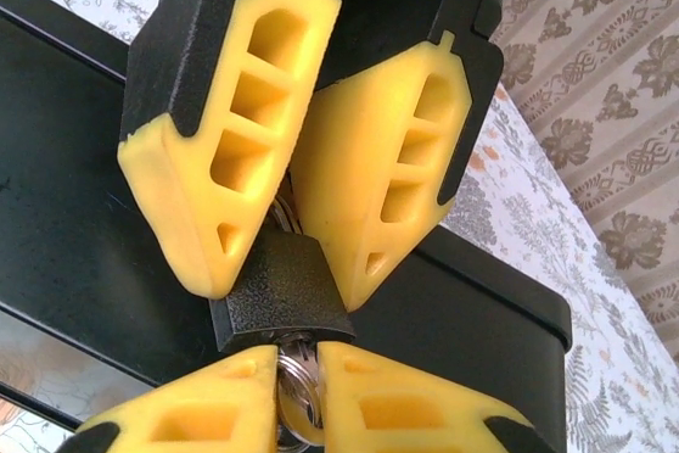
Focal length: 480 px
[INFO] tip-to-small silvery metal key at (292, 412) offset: 0.1 centimetres to the left / 0.3 centimetres down / 0.8 centimetres back
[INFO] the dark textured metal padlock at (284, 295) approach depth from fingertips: 0.9 centimetres
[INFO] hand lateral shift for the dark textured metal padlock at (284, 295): 0.3 centimetres to the left
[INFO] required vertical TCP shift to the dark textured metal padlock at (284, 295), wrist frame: 1.0 centimetres up
